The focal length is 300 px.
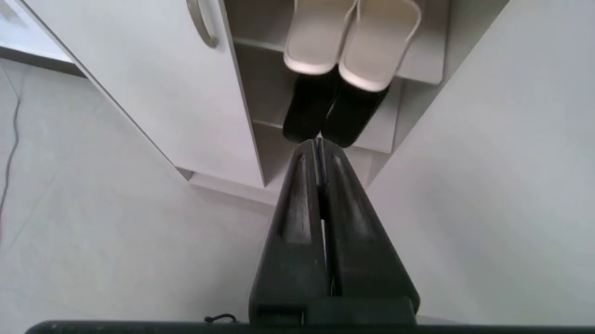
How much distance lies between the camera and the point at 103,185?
3.255 feet

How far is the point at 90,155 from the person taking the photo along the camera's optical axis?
3.397 ft

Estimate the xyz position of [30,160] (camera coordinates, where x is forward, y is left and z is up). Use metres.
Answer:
(1.047, 0.921, 0.016)

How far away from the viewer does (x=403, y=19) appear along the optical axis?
0.418m

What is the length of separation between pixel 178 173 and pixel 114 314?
458 mm

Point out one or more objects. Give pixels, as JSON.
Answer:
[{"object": "black slippers", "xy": [331, 110]}]

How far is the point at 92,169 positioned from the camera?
101.6cm

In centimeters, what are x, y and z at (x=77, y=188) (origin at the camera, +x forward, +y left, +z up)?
(99.3, 71.7, -7.7)

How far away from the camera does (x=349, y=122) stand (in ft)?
1.865

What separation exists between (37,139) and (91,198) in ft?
1.117

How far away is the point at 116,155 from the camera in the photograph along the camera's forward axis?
40.49 inches

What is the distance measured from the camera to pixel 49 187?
99.9 centimetres

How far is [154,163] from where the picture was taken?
1009 millimetres

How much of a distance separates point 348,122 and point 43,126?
44.79 inches

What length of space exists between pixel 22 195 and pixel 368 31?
1.197 meters
